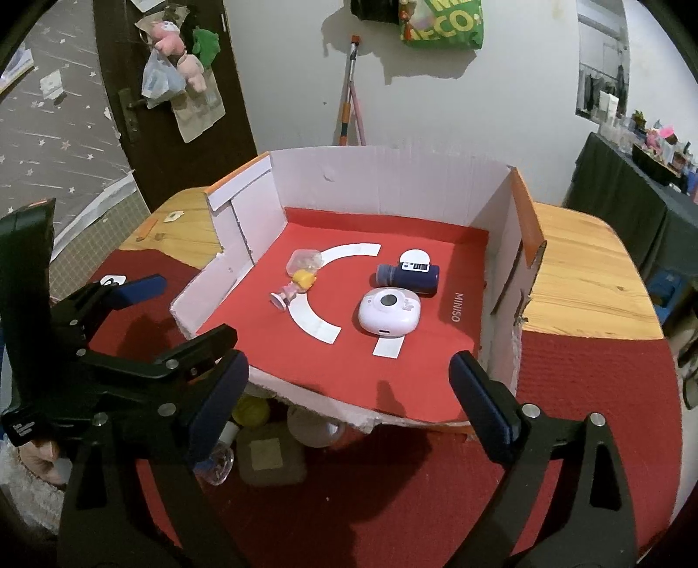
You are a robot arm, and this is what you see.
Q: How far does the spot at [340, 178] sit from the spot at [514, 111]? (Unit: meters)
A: I get 1.093 meters.
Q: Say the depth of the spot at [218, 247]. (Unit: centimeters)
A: Depth: 36.1 centimeters.
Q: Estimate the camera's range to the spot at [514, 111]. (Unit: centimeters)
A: Looks like 82.6 centimeters.
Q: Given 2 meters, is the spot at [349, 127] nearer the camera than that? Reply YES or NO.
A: YES
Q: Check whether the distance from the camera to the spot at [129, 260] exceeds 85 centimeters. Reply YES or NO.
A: NO
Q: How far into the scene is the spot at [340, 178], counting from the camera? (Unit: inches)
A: 11.5 inches, roughly.
